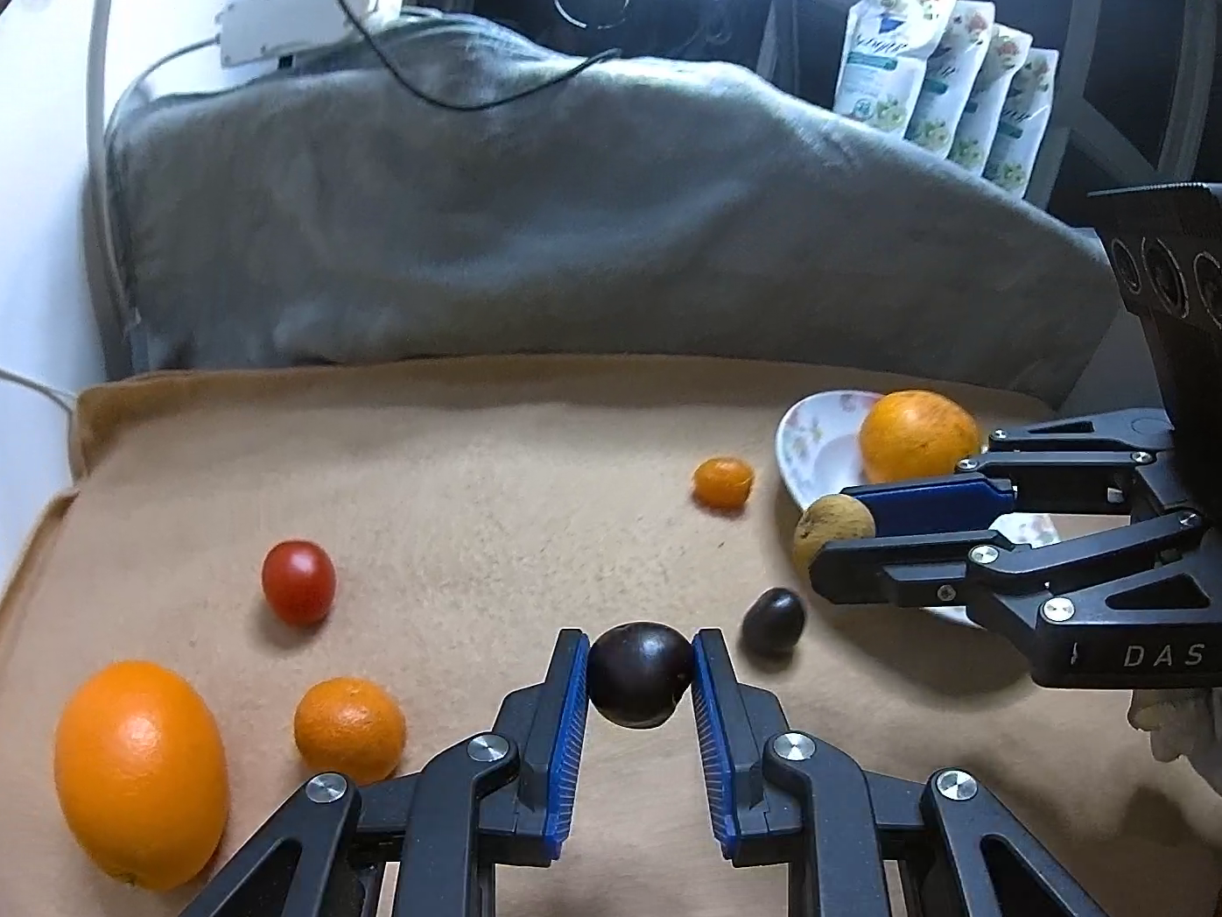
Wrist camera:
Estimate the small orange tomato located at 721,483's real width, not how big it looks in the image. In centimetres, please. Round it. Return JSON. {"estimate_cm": 3}
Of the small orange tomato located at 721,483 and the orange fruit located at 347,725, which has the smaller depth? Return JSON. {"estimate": "orange fruit"}
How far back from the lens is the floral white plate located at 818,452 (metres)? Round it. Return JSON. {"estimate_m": 0.28}
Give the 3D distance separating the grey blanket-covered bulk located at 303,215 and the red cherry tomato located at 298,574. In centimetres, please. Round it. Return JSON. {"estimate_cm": 19}
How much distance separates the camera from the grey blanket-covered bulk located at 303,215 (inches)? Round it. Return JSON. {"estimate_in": 8}
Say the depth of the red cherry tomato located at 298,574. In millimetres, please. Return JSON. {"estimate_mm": 167}
